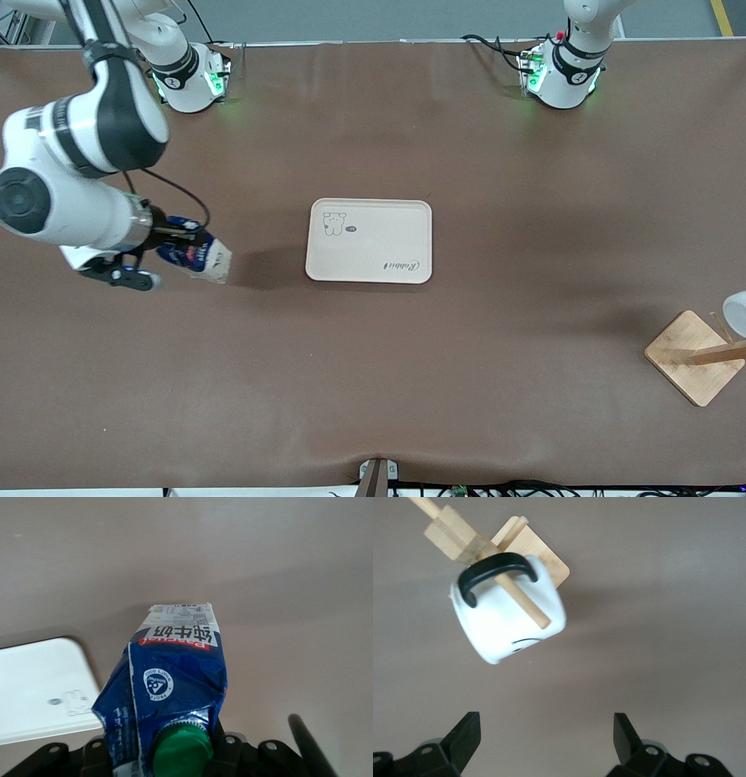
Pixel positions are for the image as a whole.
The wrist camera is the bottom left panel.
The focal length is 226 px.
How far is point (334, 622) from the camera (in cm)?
41.5
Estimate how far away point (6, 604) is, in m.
0.397
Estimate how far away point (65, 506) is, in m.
0.341
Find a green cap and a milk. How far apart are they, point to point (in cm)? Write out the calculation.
Green cap: pixel (186, 750), depth ≈ 10.6 cm
Milk: pixel (175, 671), depth ≈ 12.2 cm
Offset across the image ≈ 3.6 cm
Depth offset = 12.2 − 10.6 = 1.6 cm
Distance = √(offset across the image² + depth offset²) = √(3.6² + 1.6²) = 3.9 cm
